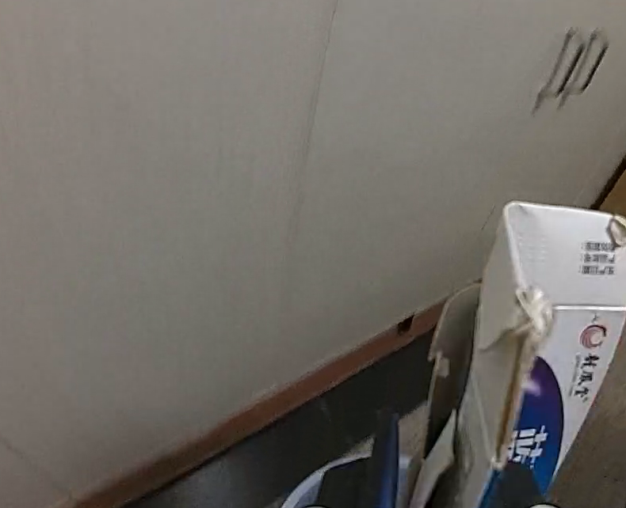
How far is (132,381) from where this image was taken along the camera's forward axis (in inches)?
20.20

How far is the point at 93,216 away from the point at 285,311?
319 millimetres

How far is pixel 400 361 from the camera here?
898 millimetres

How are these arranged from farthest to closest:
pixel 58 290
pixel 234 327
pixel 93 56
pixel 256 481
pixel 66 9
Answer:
pixel 256 481 > pixel 234 327 > pixel 58 290 > pixel 93 56 > pixel 66 9

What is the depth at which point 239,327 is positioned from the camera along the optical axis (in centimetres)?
57.5

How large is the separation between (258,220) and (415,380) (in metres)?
0.545

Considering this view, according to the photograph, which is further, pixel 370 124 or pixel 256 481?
pixel 256 481

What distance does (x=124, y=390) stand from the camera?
20.26 inches

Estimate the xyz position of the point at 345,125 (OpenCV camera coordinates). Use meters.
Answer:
(0.026, -0.117, 0.434)

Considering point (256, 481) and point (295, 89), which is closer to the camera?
point (295, 89)

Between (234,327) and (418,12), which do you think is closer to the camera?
(418,12)

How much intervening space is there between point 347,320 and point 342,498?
26.01 inches

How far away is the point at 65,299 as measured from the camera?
14.81 inches

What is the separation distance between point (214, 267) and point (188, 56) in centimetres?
22.3

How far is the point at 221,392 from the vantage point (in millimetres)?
662

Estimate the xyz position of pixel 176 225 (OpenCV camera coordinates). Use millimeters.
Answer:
(-117, -26, 403)

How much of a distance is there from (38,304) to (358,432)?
0.595m

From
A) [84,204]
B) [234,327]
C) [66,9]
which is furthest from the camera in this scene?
[234,327]

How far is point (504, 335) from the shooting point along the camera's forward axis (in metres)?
0.065

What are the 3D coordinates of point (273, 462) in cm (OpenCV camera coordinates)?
(-7.5, 33.5, 74.7)

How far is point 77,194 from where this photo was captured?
32.1 centimetres

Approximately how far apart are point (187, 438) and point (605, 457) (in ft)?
2.564

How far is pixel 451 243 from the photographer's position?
0.760 m
